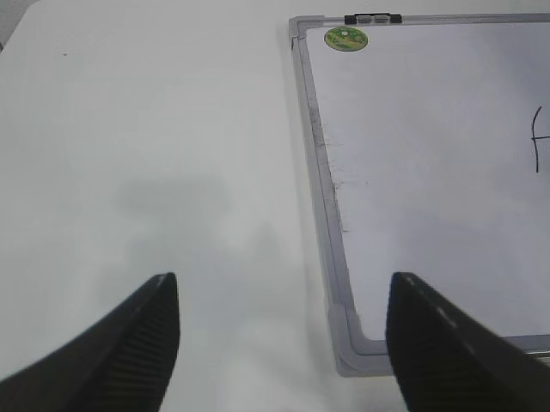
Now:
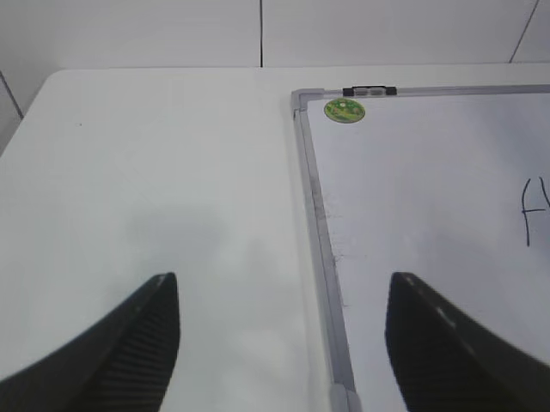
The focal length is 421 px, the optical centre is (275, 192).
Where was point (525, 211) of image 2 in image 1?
[535, 138]
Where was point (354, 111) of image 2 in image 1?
[356, 39]
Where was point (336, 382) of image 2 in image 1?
[335, 302]
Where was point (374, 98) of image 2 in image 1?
[377, 26]
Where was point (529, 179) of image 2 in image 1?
[540, 107]
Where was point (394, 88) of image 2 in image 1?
[399, 16]
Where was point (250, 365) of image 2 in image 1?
[247, 288]
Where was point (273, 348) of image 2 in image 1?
[270, 272]
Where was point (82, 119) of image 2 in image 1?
[67, 49]
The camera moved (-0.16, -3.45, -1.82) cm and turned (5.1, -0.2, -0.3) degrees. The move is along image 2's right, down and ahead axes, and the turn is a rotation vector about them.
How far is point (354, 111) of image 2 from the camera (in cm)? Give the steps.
Same point in image 1: (356, 39)
Lens distortion: small
Corrected for the turn = (356, 39) rotated by (-5.1, 0.2, 0.3) degrees = (356, 81)
Disparity in y = 81 - 111 = -30 px
Pixels from centre = 81 - 192 = -111 px
Depth = (focal length * move down - pixels from centre * move ahead) / disparity = (421 * (-3.45) - (-111) * (-1.82)) / (-30) = (-1452.45 - 202.02) / (-30) = -1654.47 / (-30) = 55.1 cm
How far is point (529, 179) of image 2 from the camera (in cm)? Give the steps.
Same point in image 1: (540, 107)
Lens distortion: small
Corrected for the turn = (540, 107) rotated by (-5.1, 0.2, 0.3) degrees = (539, 147)
Disparity in y = 147 - 179 = -32 px
Pixels from centre = 147 - 192 = -45 px
Depth = (focal length * move down - pixels from centre * move ahead) / disparity = (421 * (-3.45) - (-45) * (-1.82)) / (-32) = (-1452.45 - 81.9) / (-32) = -1534.35 / (-32) = 47.9 cm
